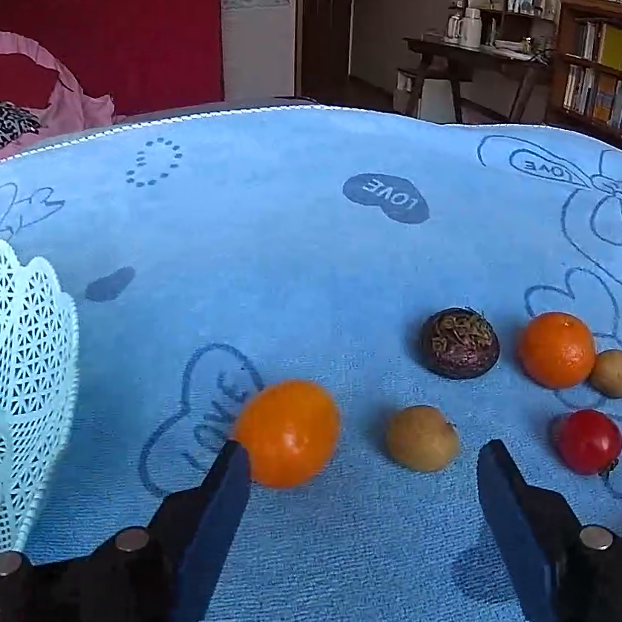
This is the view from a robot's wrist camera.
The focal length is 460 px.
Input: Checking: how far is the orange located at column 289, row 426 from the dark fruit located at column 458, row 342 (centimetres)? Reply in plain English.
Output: Roughly 9.4 cm in a straight line.
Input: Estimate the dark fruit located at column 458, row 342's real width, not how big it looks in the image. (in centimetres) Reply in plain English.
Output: I'd put it at 3.9 cm.
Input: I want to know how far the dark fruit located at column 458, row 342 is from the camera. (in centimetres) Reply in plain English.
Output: The camera is 21.1 cm from the dark fruit located at column 458, row 342.
